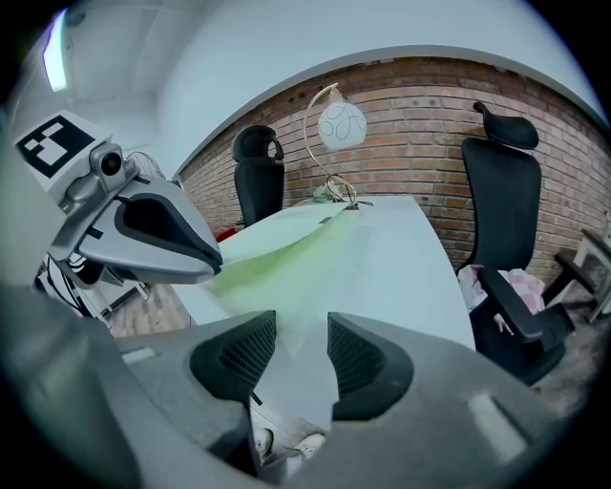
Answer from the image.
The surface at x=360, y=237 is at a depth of 333 mm.
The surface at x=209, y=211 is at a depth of 1705 mm.
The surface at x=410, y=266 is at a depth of 211 mm.
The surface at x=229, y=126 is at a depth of 926 mm.
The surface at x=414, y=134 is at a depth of 466 mm.
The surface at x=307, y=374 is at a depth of 112 mm.
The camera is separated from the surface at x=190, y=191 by 1785 mm.
